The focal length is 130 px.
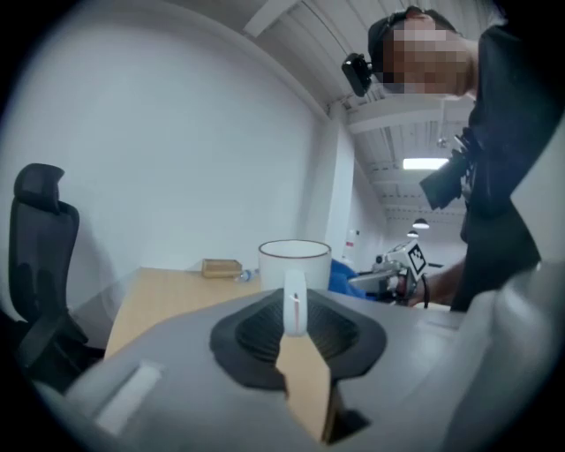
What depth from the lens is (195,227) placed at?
0.69 metres

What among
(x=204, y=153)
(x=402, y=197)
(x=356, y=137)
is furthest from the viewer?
(x=402, y=197)

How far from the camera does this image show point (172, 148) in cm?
53.8

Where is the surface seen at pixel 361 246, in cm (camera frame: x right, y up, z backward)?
(172.5, -52.0, -279.7)

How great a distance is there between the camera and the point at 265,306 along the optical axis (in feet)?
0.27

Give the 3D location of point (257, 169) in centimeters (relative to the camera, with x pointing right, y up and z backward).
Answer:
(-21.2, 39.7, -91.7)

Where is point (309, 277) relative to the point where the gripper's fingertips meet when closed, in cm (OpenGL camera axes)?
(1.3, 0.5, -0.4)

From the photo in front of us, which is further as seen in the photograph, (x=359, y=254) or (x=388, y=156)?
(x=359, y=254)

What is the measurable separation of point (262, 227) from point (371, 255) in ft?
12.59

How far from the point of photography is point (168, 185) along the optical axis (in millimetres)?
561

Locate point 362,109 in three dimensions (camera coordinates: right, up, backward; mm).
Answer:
(990, 1506, -1264)

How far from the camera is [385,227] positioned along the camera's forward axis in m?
3.76

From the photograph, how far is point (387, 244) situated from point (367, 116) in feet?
12.77

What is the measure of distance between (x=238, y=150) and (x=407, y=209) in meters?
4.89

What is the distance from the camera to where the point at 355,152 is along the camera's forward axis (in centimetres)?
199.2

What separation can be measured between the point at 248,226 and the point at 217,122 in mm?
735

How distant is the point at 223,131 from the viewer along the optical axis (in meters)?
0.71

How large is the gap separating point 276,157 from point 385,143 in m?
2.11

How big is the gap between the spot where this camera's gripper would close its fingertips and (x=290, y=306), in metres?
0.02

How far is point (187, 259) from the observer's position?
667 mm

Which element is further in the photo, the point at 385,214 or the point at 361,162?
the point at 385,214

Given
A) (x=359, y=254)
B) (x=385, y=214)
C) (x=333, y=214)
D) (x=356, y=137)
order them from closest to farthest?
(x=333, y=214)
(x=356, y=137)
(x=359, y=254)
(x=385, y=214)

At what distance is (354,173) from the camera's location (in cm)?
227.6

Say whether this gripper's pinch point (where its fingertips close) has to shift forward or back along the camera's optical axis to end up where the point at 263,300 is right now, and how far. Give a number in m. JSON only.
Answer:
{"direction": "back", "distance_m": 0.022}

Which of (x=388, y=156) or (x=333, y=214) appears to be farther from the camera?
(x=388, y=156)

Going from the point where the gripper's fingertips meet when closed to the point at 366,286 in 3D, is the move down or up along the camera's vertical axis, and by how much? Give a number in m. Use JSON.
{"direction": "down", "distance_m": 0.048}

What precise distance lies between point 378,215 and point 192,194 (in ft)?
14.82
